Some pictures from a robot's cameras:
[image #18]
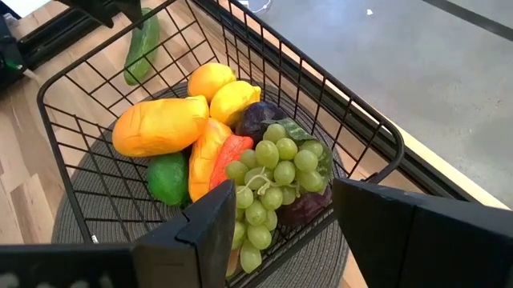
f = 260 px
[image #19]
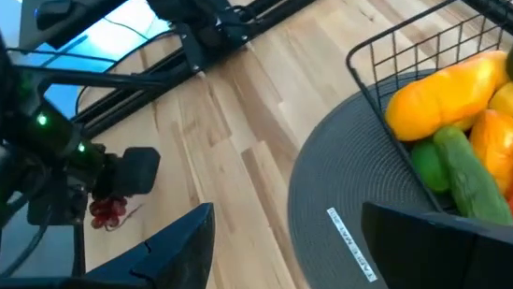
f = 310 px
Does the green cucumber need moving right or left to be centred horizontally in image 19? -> left
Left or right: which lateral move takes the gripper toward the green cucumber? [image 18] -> left
